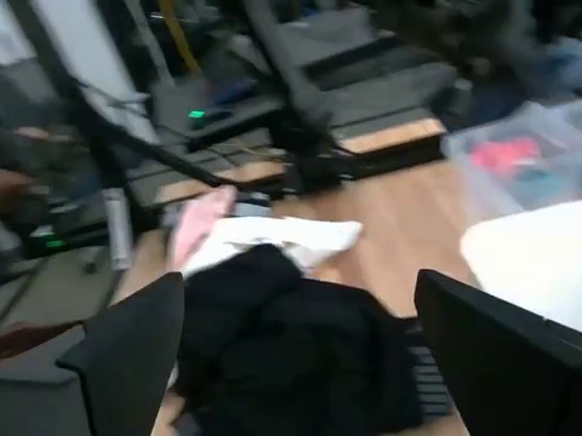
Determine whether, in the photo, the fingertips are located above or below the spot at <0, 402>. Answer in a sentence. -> The fingertips appear above the spot at <0, 402> in the photo.
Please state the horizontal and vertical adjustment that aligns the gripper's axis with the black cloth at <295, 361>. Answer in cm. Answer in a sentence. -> The gripper should go 1.0 centimeters right and 19.8 centimeters down.
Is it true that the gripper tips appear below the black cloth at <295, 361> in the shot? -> No.
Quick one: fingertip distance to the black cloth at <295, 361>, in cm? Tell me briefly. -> Something like 28.4 centimeters.
